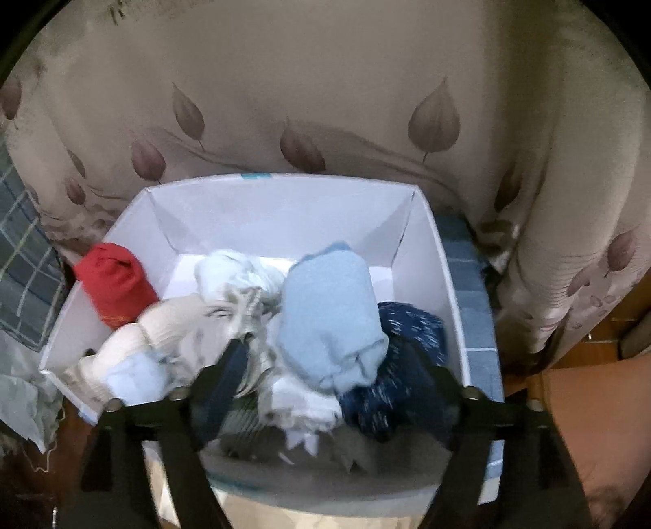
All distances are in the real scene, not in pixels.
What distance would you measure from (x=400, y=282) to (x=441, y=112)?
17.3 cm

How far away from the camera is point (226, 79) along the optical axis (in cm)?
18.9

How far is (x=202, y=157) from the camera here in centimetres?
30.5

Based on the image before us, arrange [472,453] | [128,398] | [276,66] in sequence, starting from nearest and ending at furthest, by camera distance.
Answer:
[472,453]
[128,398]
[276,66]

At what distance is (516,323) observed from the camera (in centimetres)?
27.3

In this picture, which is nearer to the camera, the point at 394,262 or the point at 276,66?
the point at 276,66

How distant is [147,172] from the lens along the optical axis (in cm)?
32.7

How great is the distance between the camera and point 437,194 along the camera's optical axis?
294 millimetres

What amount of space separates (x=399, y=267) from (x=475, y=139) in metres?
0.159

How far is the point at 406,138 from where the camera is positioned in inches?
8.54

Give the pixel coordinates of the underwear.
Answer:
(261, 338)

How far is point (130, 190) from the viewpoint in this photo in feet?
1.106

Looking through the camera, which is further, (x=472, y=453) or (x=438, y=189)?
(x=438, y=189)

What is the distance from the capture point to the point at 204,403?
6.4 centimetres

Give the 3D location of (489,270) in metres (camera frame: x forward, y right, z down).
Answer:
(0.374, 0.296, -0.007)

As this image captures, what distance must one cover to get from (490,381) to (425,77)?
0.292 m

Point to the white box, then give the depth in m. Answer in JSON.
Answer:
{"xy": [281, 212], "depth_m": 0.241}

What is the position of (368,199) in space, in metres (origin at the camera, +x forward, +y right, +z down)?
(0.219, 0.042, -0.069)

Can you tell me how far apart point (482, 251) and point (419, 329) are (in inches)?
12.66
